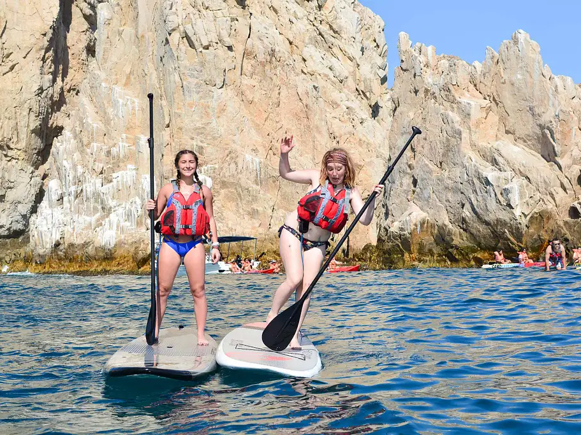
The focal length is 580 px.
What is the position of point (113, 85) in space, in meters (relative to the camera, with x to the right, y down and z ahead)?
(-11.67, -8.77, 38.43)

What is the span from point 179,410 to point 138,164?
112 feet

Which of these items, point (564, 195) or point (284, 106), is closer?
point (564, 195)

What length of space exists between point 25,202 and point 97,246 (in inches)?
203

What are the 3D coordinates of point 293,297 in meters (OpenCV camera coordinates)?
(0.08, 2.52, 18.19)

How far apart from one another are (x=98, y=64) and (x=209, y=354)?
121 feet

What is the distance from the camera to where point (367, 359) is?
223 inches

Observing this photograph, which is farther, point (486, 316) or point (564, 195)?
point (564, 195)

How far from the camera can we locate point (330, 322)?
27.6ft

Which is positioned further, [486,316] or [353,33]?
[353,33]

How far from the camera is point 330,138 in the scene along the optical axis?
41464 millimetres

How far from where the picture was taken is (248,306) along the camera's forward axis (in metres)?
11.6

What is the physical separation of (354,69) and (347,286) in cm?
3172

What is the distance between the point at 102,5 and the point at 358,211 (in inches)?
1525

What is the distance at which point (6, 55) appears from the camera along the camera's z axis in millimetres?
35185

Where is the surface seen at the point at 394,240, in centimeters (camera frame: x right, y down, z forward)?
(611, 135, 3415)

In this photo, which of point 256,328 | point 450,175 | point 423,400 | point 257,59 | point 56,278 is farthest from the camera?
point 257,59

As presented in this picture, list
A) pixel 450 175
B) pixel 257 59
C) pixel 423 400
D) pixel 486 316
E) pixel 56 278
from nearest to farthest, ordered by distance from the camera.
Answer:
pixel 423 400, pixel 486 316, pixel 56 278, pixel 450 175, pixel 257 59

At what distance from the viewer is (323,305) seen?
11.0m

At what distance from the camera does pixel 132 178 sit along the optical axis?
35.9 metres

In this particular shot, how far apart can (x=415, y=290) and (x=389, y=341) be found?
748 cm

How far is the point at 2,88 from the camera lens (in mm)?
34936

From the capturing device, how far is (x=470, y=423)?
12.1 feet
